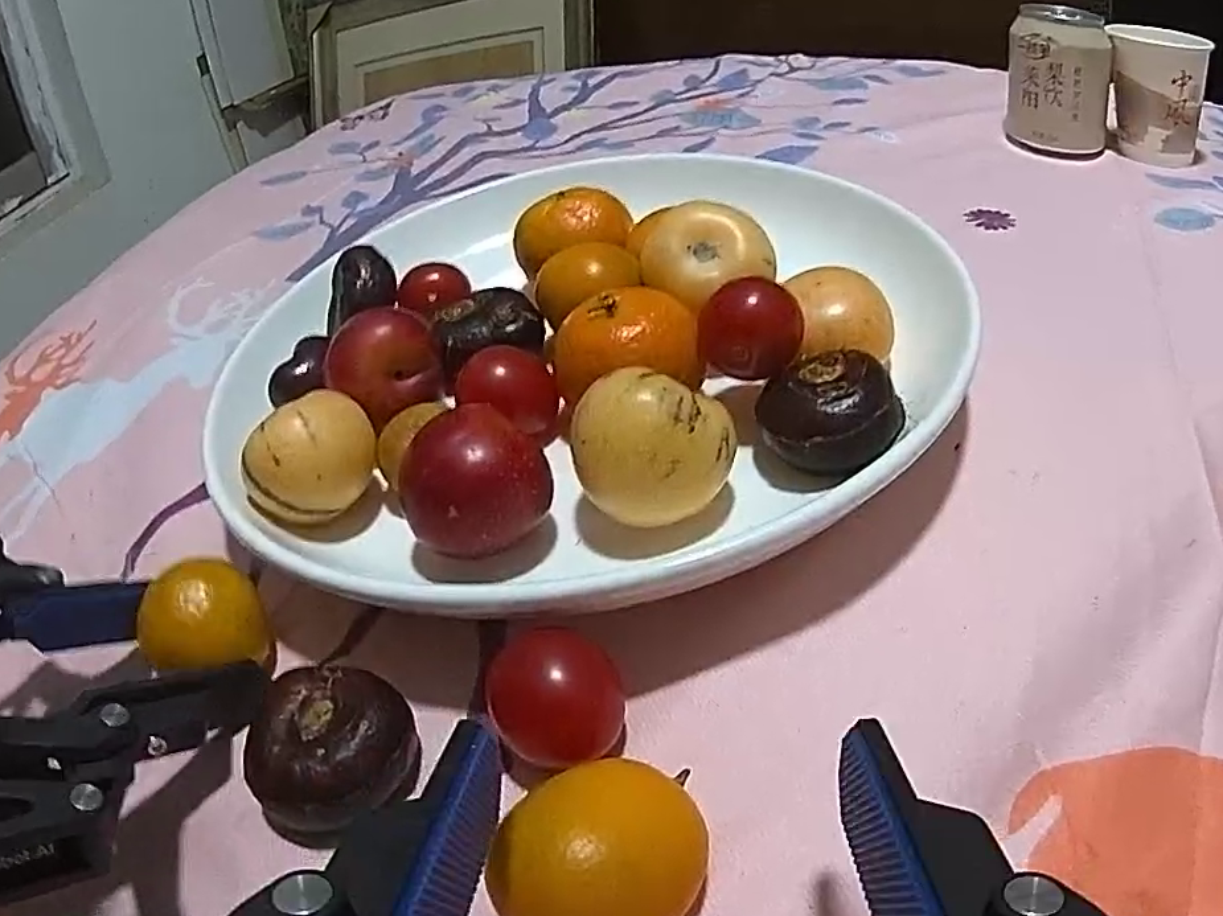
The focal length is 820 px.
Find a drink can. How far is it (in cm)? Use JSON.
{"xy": [1059, 77], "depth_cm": 38.3}
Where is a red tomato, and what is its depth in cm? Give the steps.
Pixel: (553, 698)
Edge pixels: (491, 713), (619, 675)
Span in pixels = sqrt((619 - 491)**2 + (713 - 675)**2) = 134 px
Actual span ~ 2.8 cm
Distance = focal length * actual span / span in pixels = 820 * 2.8 / 134 = 17.1 cm
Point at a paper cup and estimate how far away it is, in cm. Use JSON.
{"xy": [1161, 93], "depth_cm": 37.2}
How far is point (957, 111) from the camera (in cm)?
47.7
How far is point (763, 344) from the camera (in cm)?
21.5
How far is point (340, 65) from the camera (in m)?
1.355
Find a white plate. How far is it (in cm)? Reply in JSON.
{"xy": [881, 216], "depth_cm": 28.3}
